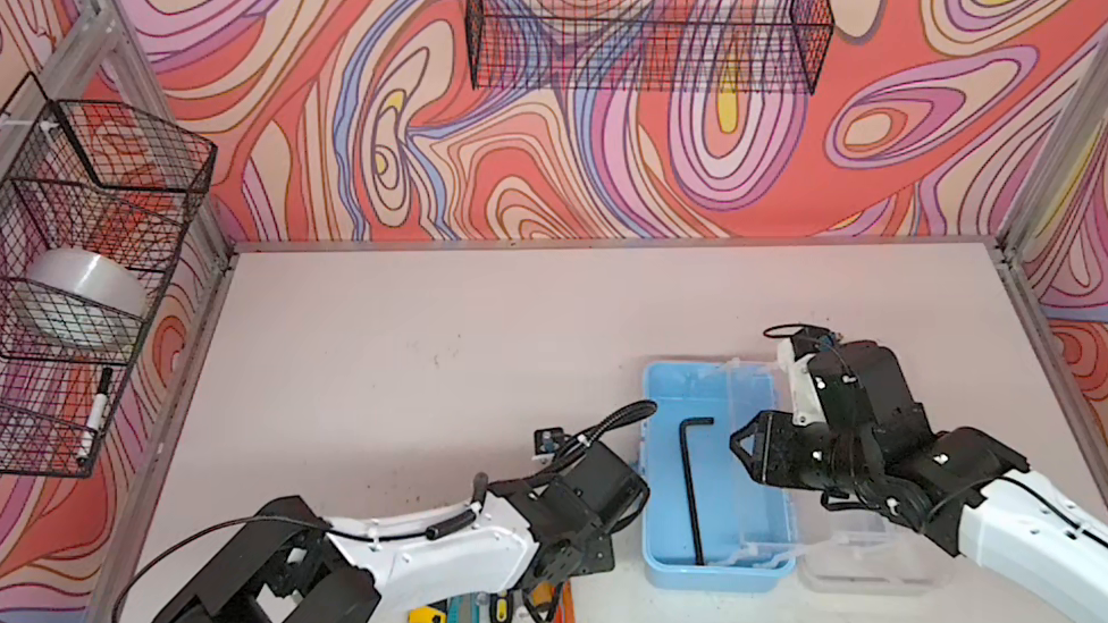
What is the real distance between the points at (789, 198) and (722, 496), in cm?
49.2
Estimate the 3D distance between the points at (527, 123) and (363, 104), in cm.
21.7
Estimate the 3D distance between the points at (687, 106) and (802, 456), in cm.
57.6
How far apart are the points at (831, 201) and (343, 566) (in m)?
0.97
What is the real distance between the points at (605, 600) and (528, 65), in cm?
65.6
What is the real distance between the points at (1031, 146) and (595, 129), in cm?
61.2
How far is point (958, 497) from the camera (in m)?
0.56
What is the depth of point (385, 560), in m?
0.51
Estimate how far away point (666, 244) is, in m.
1.28
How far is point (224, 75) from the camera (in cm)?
106.4
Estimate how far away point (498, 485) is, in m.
0.66
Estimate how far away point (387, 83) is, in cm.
108.2
